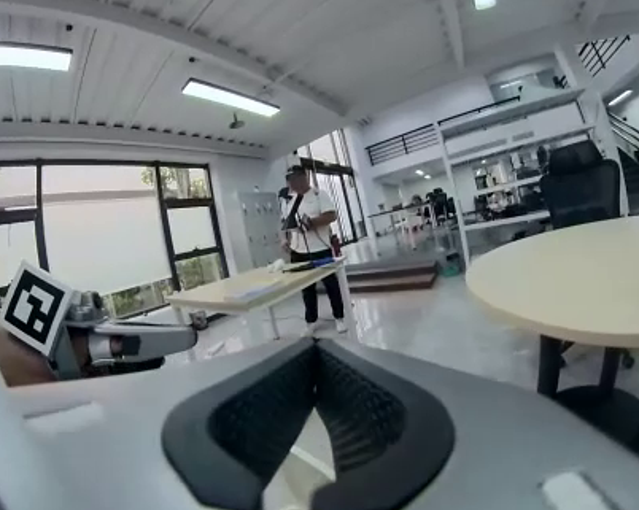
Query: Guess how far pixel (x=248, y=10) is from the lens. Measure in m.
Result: 1.31 m
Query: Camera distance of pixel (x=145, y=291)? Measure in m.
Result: 3.02 m
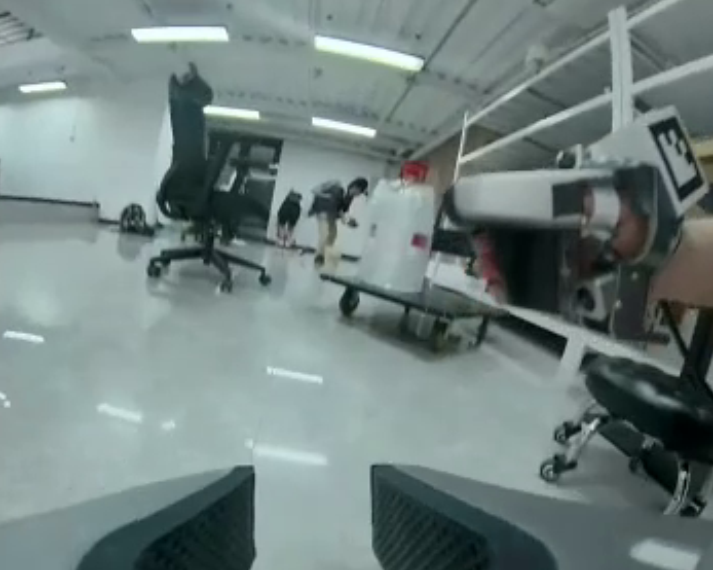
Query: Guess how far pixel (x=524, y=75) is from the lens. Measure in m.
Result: 3.04 m
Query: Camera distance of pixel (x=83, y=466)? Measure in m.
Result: 0.24 m
